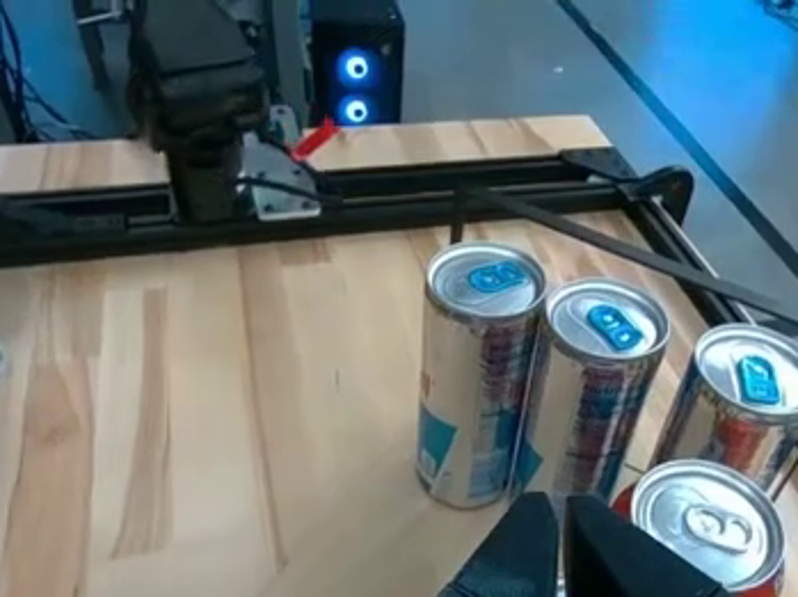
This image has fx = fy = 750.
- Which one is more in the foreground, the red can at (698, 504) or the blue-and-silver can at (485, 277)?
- It looks like the red can is nearer.
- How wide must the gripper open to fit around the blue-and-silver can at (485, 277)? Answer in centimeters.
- I'd estimate 5.0 cm.
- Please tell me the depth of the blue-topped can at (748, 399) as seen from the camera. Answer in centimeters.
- Its depth is about 28.6 cm.
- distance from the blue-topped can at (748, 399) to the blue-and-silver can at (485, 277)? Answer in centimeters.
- Around 11.9 cm.
